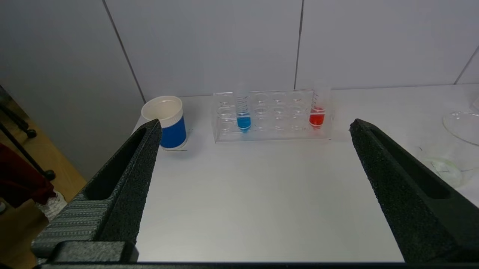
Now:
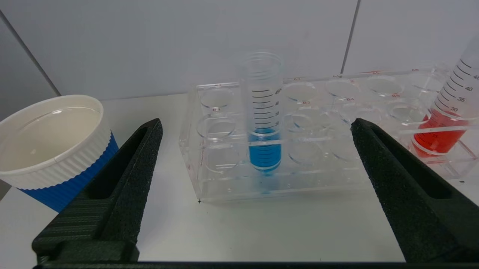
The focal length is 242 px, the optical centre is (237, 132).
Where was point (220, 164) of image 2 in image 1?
[228, 124]
